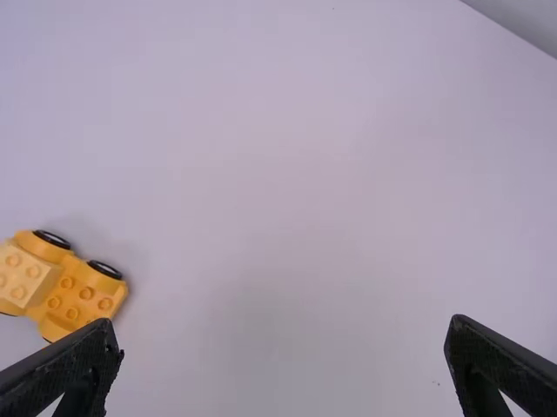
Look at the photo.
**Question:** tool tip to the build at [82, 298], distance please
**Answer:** 21 cm.

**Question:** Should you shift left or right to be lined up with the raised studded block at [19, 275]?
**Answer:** Left.

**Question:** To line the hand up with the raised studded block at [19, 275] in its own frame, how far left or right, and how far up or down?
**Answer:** Left: 18 cm; down: 7 cm.

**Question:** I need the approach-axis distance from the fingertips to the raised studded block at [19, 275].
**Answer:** 12 cm.

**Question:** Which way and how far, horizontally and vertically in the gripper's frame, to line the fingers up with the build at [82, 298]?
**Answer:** Left: 14 cm; down: 9 cm.

